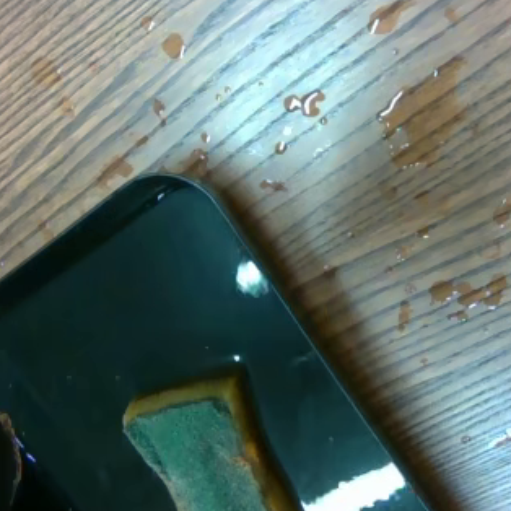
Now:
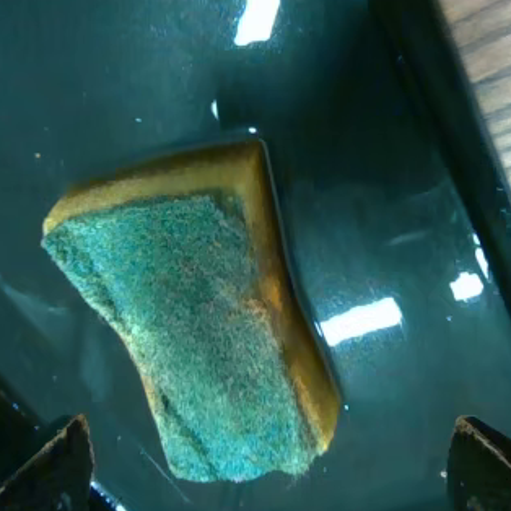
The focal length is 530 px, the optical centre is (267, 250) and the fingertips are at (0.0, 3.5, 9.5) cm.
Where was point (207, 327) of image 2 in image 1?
[214, 474]
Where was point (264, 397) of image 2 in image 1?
out of view
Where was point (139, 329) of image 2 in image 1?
[175, 478]
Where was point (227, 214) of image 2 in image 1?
[219, 410]
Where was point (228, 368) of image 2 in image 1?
[228, 500]
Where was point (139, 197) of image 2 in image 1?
[173, 402]
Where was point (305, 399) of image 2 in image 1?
out of view
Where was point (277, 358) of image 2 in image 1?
[258, 493]
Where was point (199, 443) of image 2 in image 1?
out of view
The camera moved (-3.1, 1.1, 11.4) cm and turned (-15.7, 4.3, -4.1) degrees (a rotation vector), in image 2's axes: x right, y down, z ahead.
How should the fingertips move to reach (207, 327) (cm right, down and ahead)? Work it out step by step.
Match in image 1: (214, 474)
Lens distortion: small
Without the rotation = (214, 474) rotated by (15.7, -4.3, 4.1) degrees = (169, 313)
Disparity in x = 169 - 207 = -38 px
Pixels from centre = 169 - 267 = -98 px
Depth = (focal length * move right - pixels from centre * move ahead) / disparity = (530 * (-3.1) - (-98) * 11.4) / (-38) = (-1643 - (-1117.2)) / (-38) = -525.8 / (-38) = 13.8 cm
Right of the camera = (x - centre x) * depth / focal length = (207 - 267) * 13.8 / 530 = -1.6 cm
Down from the camera = (y - centre y) * depth / focal length = (327 - 250) * 13.8 / 530 = 2.0 cm
Offset = (right, down, depth) - fingertips = (-1.6, 2.0, 13.8) - (0.0, 3.5, 9.5) = (-1.6, -1.5, 4.3) cm
Between the fingers? no
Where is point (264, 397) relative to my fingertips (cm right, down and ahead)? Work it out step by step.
Match in image 1: out of view, so can't triangulate
Estimated depth ≈ 15.0 cm
Right of the camera = (x - centre x) * depth / focal length = (264 - 267) * 15.0 / 530 = -0.1 cm
Down from the camera = (y - centre y) * depth / focal length = (397 - 250) * 15.0 / 530 = 4.2 cm
Offset = (right, down, depth) - fingertips = (-0.1, 4.2, 15.0) - (0.0, 3.5, 9.5) = (-0.1, 0.7, 5.5) cm
Between the fingers? no
